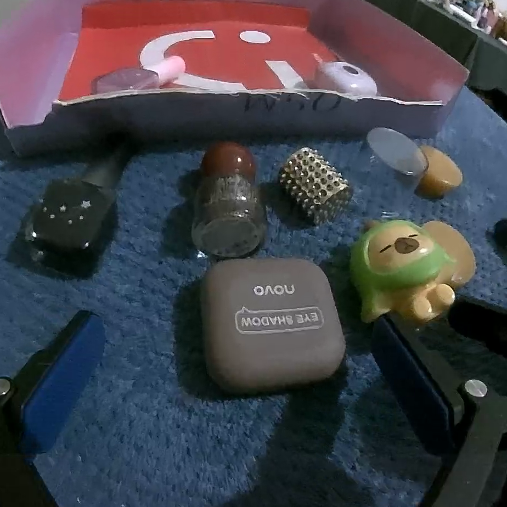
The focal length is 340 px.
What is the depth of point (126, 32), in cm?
28.8
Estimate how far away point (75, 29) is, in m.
0.282
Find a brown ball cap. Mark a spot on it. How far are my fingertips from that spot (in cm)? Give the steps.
Where the fingertips would meet: pixel (235, 308), depth ~ 13.1 cm
Brown ball cap: pixel (225, 158), depth ~ 14.9 cm
Ahead = object depth - fingertip depth = 14.9 - 13.1 = 1.8 cm
Right of the fingertips ~ -0.4 cm
Down from the fingertips ~ -6.2 cm
Straight-line distance = sqrt(ahead**2 + right**2 + down**2) = sqrt(1.8**2 + (-0.4)**2 + (-6.2)**2) = 6.5 cm
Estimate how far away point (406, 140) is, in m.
0.171
